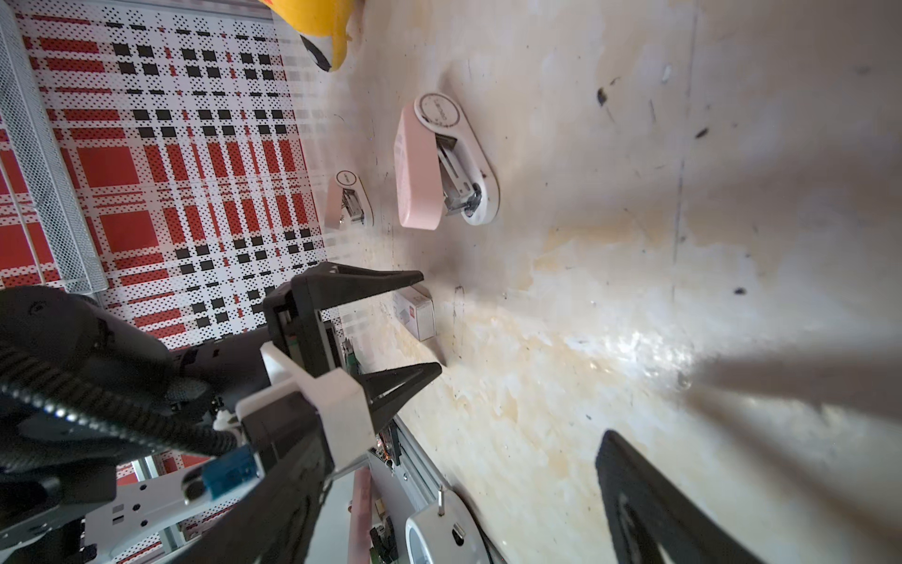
<question>Could a small rightward step, from the camera's view, help line the gripper up with the yellow plush toy?
[a] yes
[b] no</question>
<answer>b</answer>
<question>Which direction in the camera image, right or left, would you advise sending the gripper so it ends up farther from the yellow plush toy?
[a] left
[b] right</question>
<answer>b</answer>
